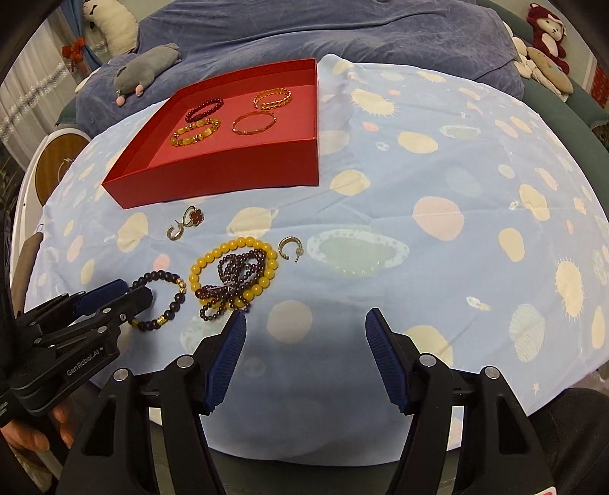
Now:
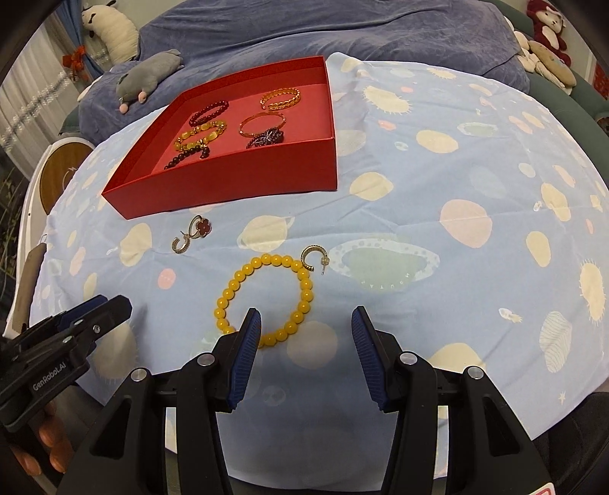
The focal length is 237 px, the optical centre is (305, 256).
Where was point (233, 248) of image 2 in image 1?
[222, 236]
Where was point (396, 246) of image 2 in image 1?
[369, 237]
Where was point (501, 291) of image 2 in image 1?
[469, 281]
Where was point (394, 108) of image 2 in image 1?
[379, 110]
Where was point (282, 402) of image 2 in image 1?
[262, 374]
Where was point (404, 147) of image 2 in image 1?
[384, 147]
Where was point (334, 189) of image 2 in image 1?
[316, 184]
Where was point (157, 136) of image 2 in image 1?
[154, 130]
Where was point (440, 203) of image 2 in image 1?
[414, 200]
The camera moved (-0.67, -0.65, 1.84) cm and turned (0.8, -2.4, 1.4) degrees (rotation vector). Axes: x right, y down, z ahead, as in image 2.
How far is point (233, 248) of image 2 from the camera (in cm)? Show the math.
Same point in image 1: (222, 236)
Lens distortion: small
Without the rotation = (222, 236) rotated by (-0.8, 2.4, -1.4) degrees = (233, 241)
Parallax in y = 241 - 248 = -7 px, too small to triangulate
Depth by eye ~ 17.0 cm
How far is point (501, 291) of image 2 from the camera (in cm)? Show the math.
Same point in image 1: (469, 281)
Lens distortion: too large to triangulate
Depth by eye ~ 11.9 cm
